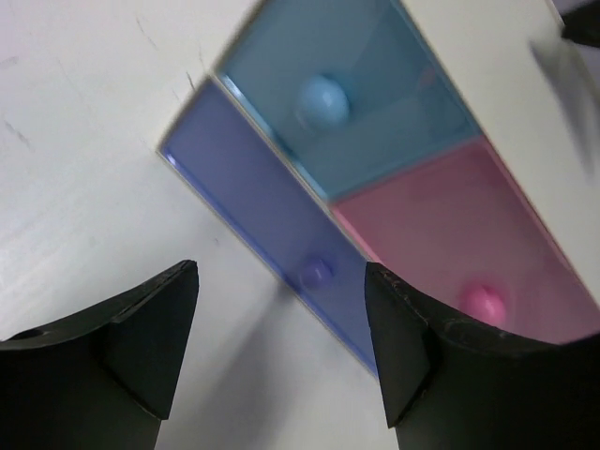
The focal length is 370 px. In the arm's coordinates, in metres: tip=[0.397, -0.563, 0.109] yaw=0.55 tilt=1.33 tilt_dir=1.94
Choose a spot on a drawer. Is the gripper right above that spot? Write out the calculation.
Drawer: pixel (363, 46)
Going straight down, the gripper lands at: (199, 300)
Offset right in the image ~ -0.015 m, after correcting for the viewing angle (in raw pixels, the point is right of the landing spot)
Offset up in the image ~ 0.054 m
Image right, in the arm's axes = (cos(yaw), sin(yaw)) = (cos(0.55), sin(0.55)) = (0.853, 0.523)
Image up, in the arm's axes = (-sin(yaw), cos(yaw)) = (-0.523, 0.853)
Move = offset right * image right + offset up * image up = -0.015 * (0.853, 0.523) + 0.054 * (-0.523, 0.853) = (-0.041, 0.038) m
Target = tip + move = (0.397, -0.563) + (-0.041, 0.038) = (0.356, -0.525) m
Length of the move = sqrt((-0.041)**2 + 0.038**2) = 0.056 m
Lined up (within 0.02 m)? 0.056 >= 0.02, so no
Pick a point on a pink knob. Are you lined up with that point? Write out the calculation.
Pink knob: pixel (482, 302)
Going straight down, the gripper lands at: (199, 300)
Offset right in the image ~ 0.080 m
Offset up in the image ~ -0.011 m
Image right, in the arm's axes = (cos(yaw), sin(yaw)) = (cos(0.55), sin(0.55)) = (0.853, 0.523)
Image up, in the arm's axes = (-sin(yaw), cos(yaw)) = (-0.523, 0.853)
Move = offset right * image right + offset up * image up = 0.080 * (0.853, 0.523) + (-0.011) * (-0.523, 0.853) = (0.074, 0.032) m
Target = tip + move = (0.397, -0.563) + (0.074, 0.032) = (0.471, -0.531) m
Length of the move = sqrt(0.074**2 + 0.032**2) = 0.081 m
Lined up (within 0.02 m)? 0.081 >= 0.02, so no
